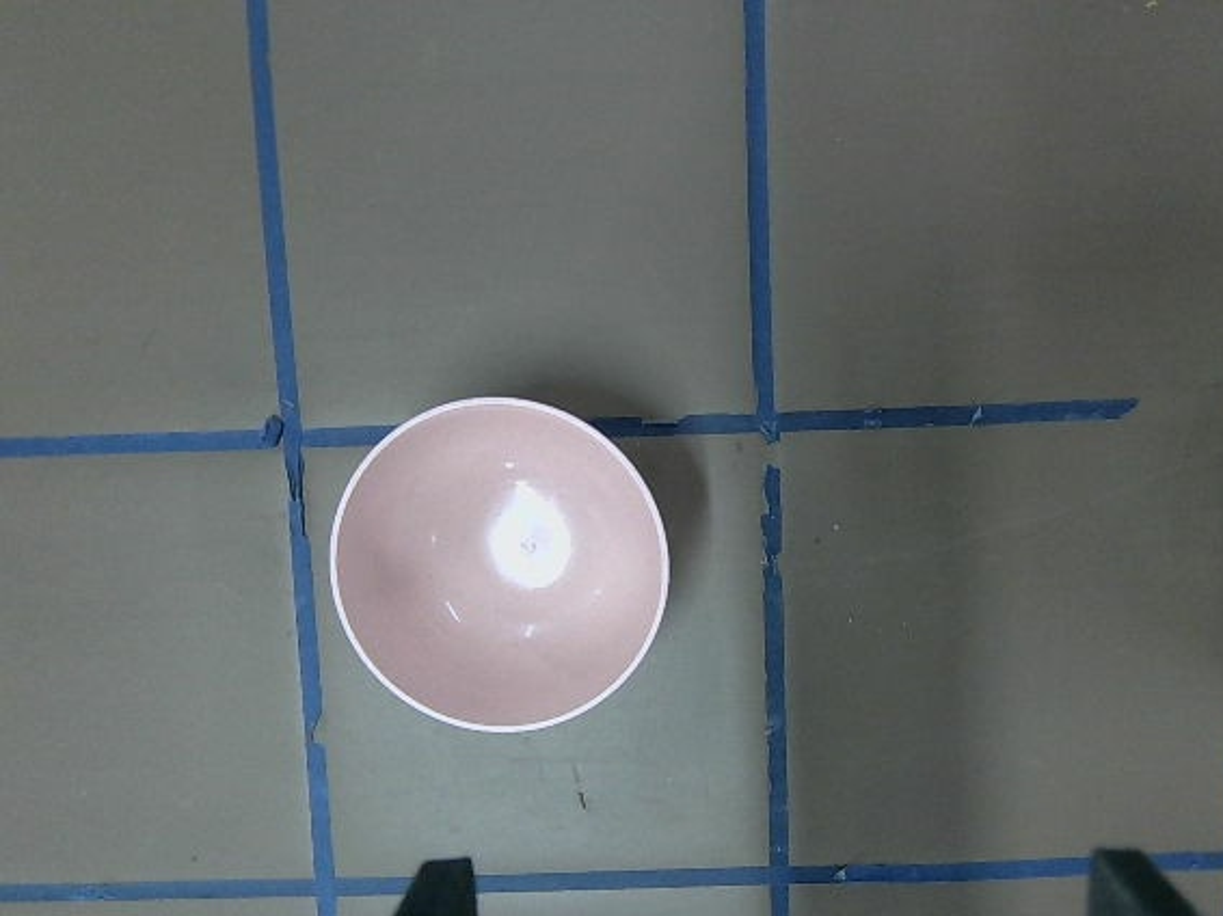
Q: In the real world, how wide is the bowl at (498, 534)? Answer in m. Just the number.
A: 0.149
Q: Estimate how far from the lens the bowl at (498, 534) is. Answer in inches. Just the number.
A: 19.7
